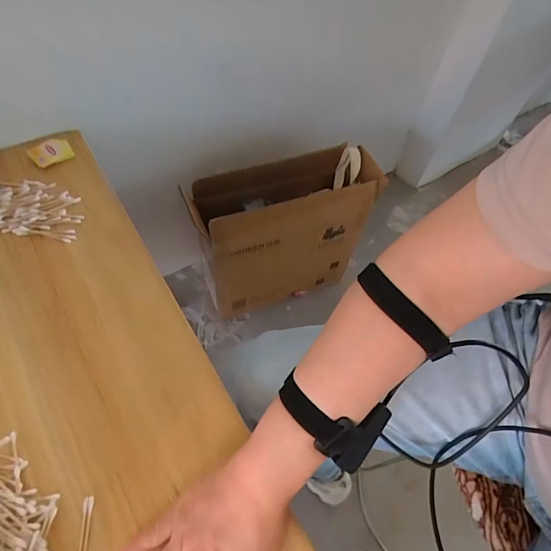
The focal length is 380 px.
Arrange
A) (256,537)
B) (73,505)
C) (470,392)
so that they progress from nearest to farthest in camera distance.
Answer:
(256,537)
(73,505)
(470,392)

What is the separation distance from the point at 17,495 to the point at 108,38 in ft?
1.811

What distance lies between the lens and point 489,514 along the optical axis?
0.442m

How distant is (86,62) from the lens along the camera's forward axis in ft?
1.908

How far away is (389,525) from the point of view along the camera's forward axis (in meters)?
0.725

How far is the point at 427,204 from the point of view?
1.286 m

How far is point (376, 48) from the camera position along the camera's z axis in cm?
75.9

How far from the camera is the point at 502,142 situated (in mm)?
1427

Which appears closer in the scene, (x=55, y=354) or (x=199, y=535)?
(x=199, y=535)

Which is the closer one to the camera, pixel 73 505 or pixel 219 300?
pixel 73 505

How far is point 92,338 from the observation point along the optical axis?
17.14 inches

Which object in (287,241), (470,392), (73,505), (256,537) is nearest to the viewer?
(256,537)

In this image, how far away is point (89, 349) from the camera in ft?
1.411

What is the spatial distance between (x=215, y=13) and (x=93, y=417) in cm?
41.7

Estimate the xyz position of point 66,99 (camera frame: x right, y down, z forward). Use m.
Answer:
(-0.372, -0.313, 0.670)

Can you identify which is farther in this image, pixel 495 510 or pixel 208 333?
pixel 208 333

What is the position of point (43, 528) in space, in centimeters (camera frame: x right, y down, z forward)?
(-20.1, 21.9, 32.7)

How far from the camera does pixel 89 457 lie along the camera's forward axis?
14.84 inches

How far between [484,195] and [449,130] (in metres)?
1.107

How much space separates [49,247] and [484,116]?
1361mm

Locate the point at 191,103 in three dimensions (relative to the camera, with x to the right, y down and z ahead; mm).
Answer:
(-135, -276, 605)

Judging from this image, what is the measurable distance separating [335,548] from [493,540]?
413 millimetres

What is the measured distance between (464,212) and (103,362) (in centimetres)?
39.0
